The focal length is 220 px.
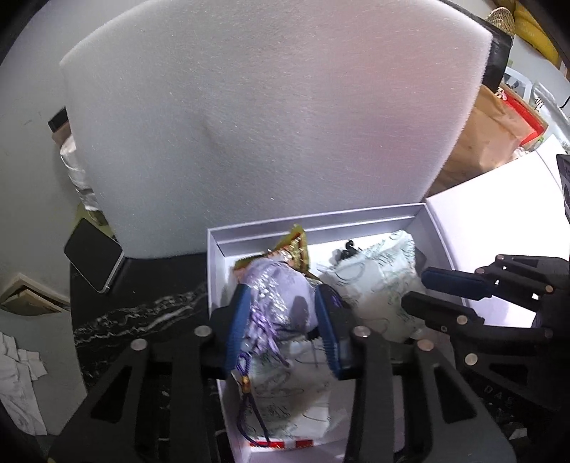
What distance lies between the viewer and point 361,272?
17.8 centimetres

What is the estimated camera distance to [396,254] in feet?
0.58

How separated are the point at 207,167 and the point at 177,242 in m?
0.12

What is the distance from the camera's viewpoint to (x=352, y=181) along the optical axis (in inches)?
7.86

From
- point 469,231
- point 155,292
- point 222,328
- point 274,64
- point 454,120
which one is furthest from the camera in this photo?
point 155,292

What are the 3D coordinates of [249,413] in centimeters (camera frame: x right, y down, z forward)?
(-2.5, 14.9, 13.2)

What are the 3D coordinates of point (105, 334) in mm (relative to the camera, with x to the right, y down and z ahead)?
(-244, 144, 207)

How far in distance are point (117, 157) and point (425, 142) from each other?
0.29 metres

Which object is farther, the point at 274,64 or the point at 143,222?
the point at 143,222

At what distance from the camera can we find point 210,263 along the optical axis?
0.20 metres

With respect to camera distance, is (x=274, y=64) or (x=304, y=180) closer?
(x=274, y=64)

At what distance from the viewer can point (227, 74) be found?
0.12m

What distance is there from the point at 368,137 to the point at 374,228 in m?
0.13

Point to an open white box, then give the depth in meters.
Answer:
[214, 271], 0.203 meters

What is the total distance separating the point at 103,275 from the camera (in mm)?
242

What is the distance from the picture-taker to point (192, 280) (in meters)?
0.25

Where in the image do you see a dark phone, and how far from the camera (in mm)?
(93,260), 253 mm

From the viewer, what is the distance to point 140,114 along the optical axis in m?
0.13

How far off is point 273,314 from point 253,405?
0.08 meters
